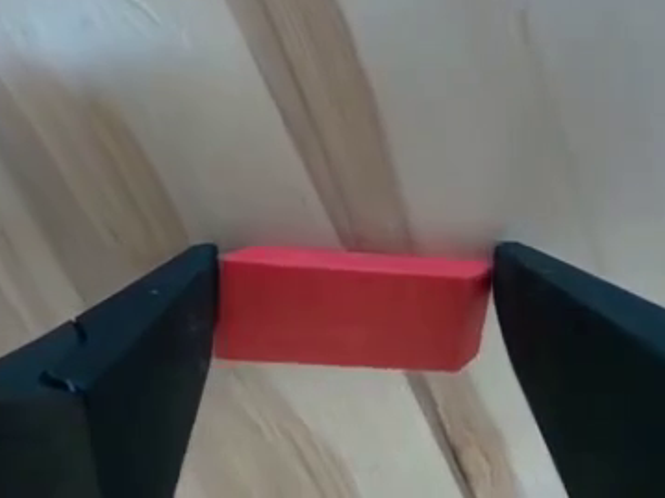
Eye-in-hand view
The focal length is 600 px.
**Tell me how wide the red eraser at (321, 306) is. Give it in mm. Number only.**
19

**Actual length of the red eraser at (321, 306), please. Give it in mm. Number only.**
44

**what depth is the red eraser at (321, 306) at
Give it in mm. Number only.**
97

